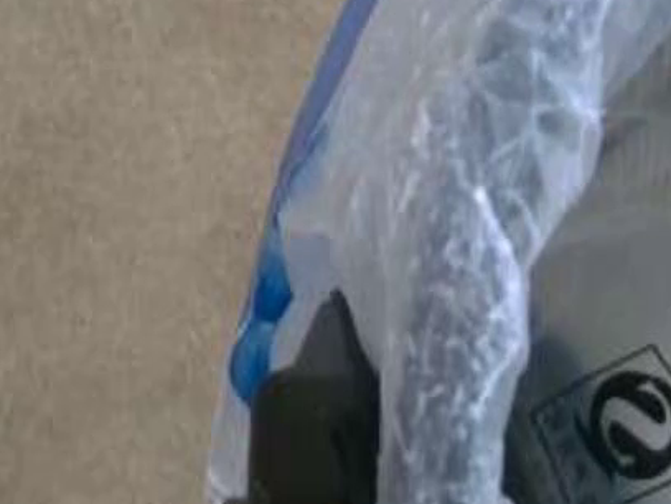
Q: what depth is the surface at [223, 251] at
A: 486 mm
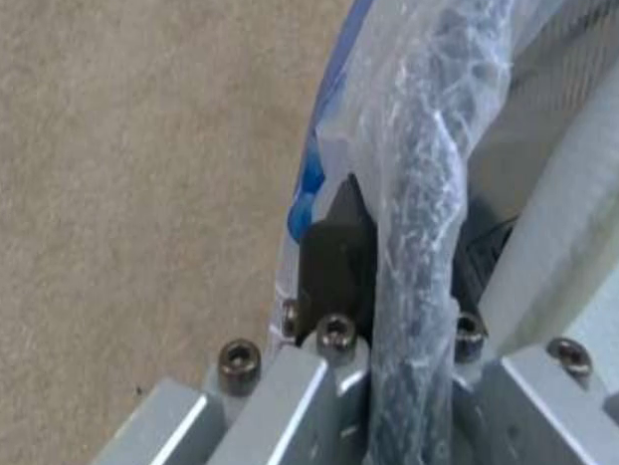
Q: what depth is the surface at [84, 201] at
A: 414 mm
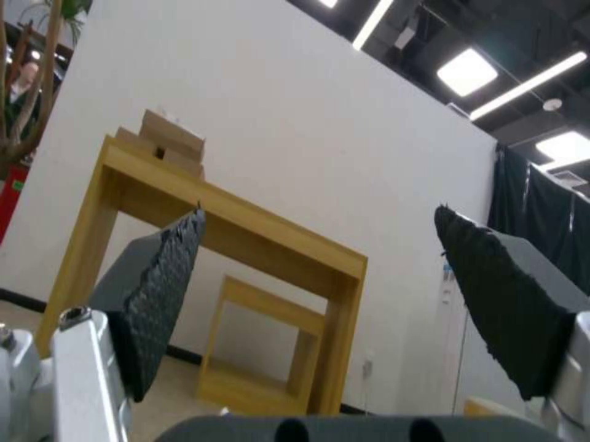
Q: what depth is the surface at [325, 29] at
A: 2374 mm
